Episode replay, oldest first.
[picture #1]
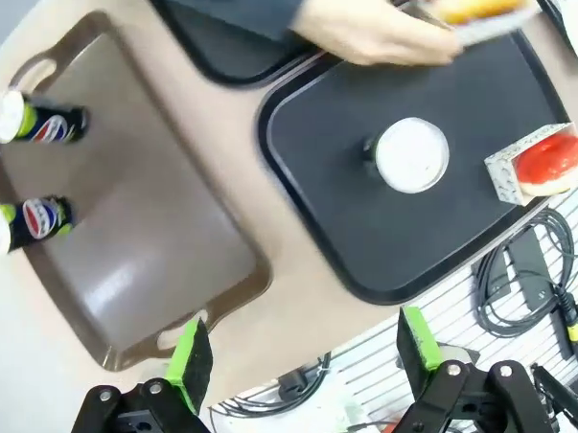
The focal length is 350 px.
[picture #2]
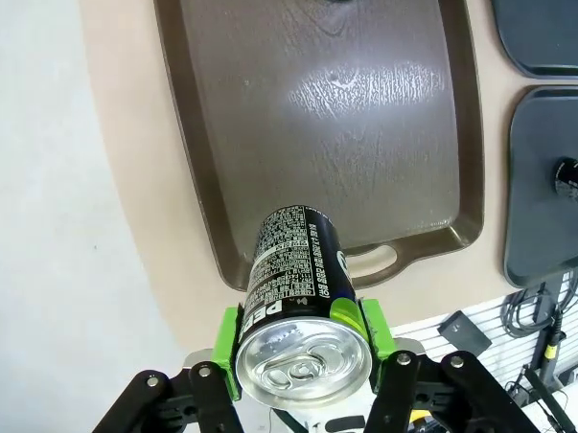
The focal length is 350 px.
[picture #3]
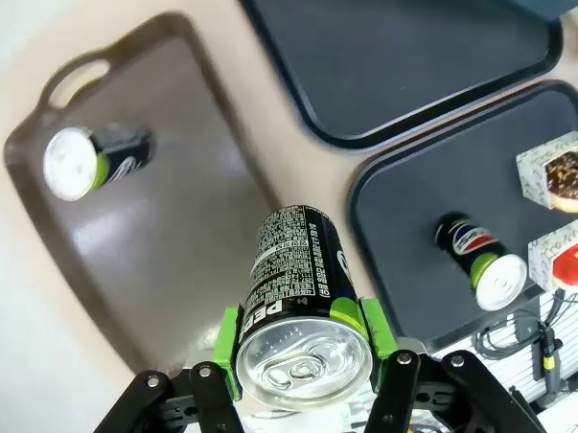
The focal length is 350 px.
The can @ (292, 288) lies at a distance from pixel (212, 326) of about 30.7 cm.
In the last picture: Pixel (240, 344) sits 11.7 cm from the camera.
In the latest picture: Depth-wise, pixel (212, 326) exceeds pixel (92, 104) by 8.3 cm.
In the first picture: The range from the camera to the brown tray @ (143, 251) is 38.0 cm.
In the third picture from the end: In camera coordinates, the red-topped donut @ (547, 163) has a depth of 26.5 cm.
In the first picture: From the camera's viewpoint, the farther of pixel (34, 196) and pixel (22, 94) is pixel (34, 196).
